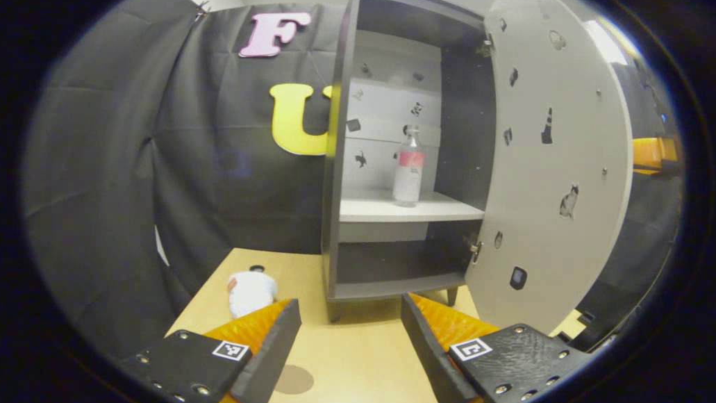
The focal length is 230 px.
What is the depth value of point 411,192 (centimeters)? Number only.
50.5
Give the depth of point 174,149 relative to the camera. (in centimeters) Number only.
65.7
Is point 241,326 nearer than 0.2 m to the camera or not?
Yes
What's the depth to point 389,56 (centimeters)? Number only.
59.8
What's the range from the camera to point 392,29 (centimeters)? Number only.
51.4
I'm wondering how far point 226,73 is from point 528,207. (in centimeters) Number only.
111.0
